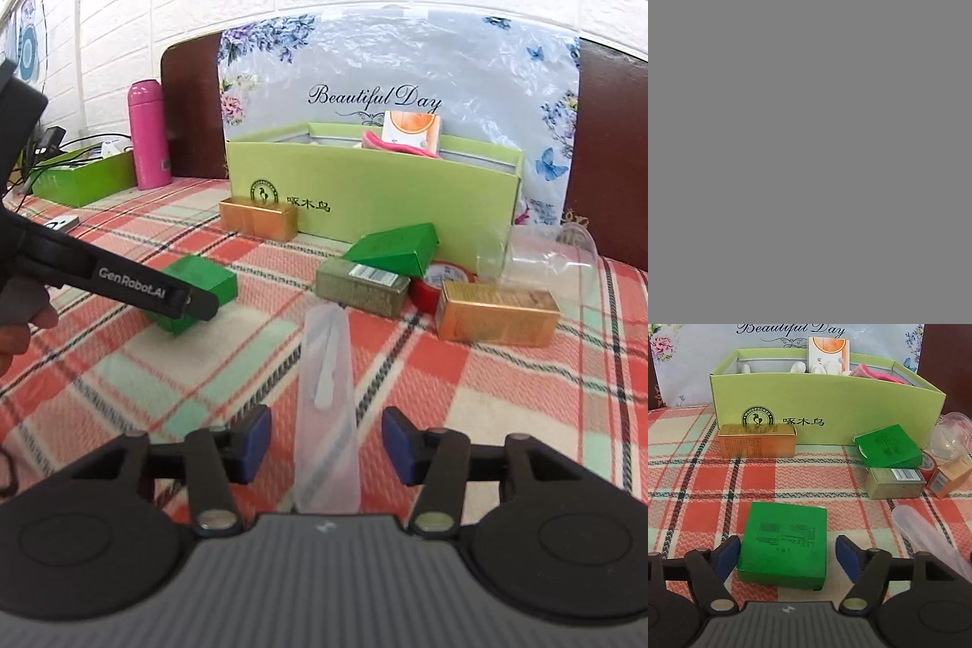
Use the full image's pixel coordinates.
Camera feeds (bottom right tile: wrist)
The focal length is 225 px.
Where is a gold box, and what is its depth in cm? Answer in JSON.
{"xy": [757, 440], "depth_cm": 22.8}
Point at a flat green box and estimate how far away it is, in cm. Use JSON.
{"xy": [784, 546], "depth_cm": 13.8}
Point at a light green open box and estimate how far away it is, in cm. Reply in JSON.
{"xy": [828, 413], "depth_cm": 23.4}
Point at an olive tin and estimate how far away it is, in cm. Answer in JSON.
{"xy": [894, 483], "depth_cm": 19.3}
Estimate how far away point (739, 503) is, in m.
0.200
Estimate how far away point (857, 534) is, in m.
0.178
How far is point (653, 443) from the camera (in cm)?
26.2
